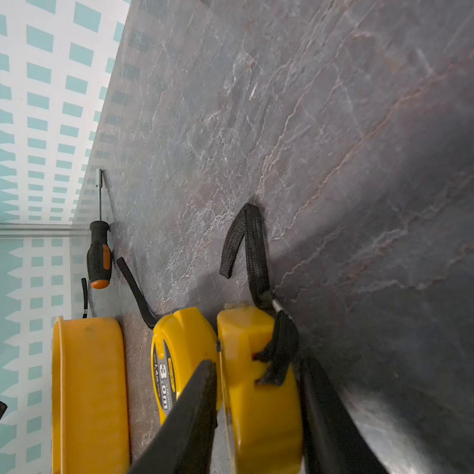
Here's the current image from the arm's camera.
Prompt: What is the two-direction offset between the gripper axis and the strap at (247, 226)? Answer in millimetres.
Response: left by 6 mm / up by 27 mm

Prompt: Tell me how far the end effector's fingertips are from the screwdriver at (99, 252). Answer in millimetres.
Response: 361 mm

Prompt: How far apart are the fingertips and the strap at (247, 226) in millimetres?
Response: 69 mm

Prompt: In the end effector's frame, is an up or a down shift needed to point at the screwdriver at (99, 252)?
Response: down

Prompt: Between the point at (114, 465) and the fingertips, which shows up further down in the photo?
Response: the point at (114, 465)

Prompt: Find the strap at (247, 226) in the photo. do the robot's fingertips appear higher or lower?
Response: lower

